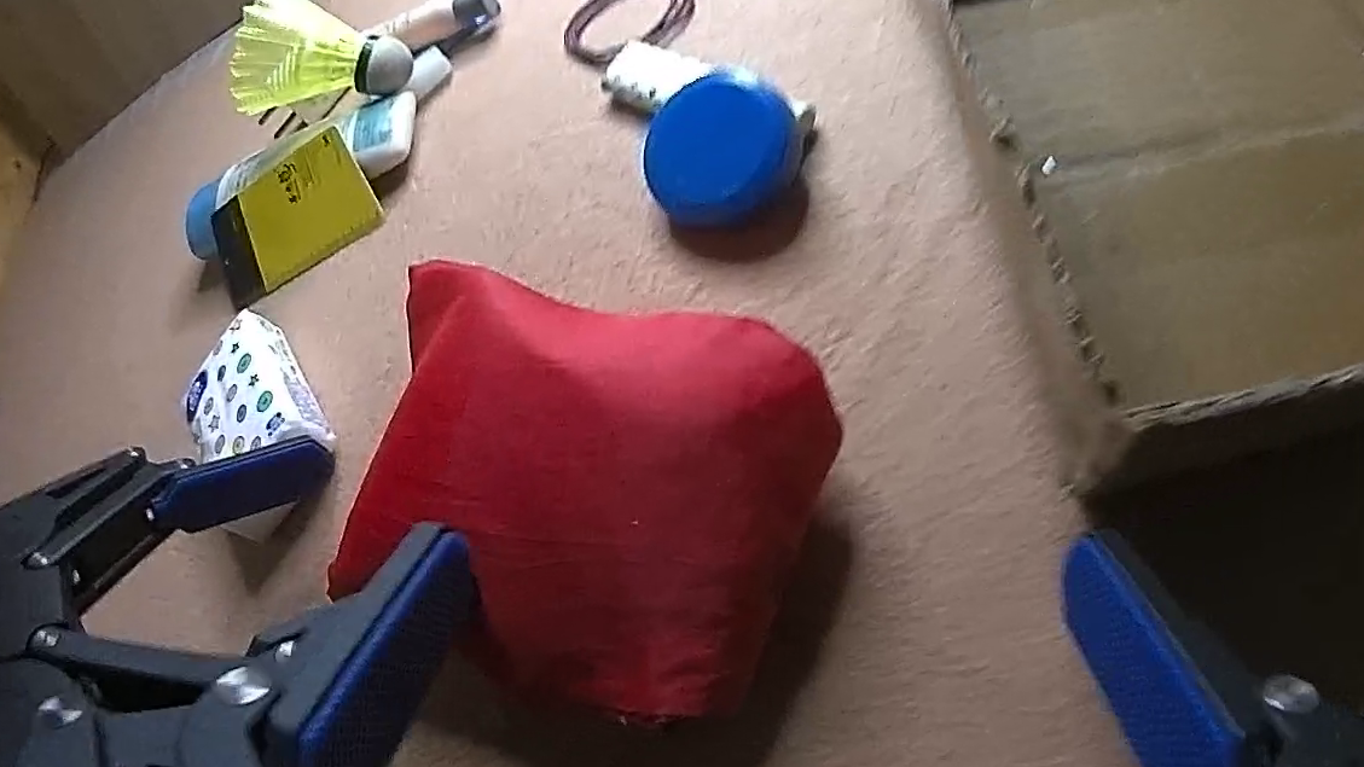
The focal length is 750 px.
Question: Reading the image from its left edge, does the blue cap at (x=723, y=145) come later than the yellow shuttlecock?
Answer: yes

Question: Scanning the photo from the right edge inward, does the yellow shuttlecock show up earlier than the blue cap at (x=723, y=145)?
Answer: no

